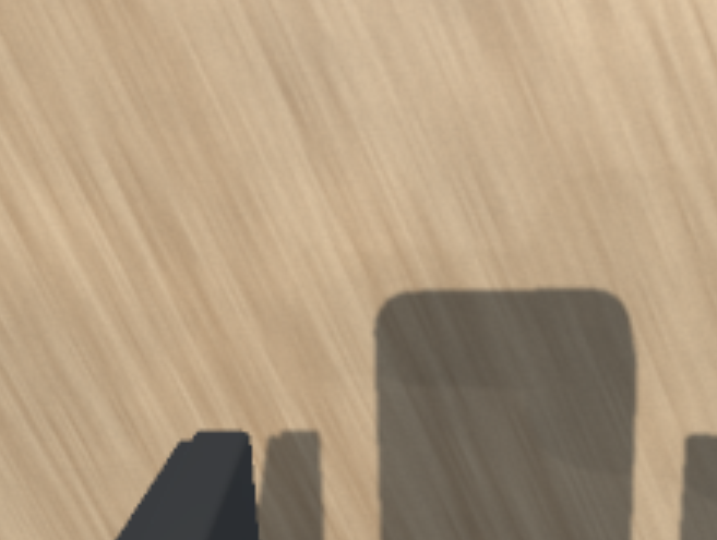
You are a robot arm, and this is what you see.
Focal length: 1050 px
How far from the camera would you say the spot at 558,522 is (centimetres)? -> It's about 17.4 centimetres away.
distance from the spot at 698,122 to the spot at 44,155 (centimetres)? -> Looks like 10.1 centimetres.
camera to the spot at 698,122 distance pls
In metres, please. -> It's roughly 0.146 metres from the lens.
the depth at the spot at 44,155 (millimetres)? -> The camera is 169 millimetres from the spot at 44,155.
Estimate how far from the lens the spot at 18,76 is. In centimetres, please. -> It's about 16.6 centimetres away.
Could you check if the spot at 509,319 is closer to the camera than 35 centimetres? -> yes
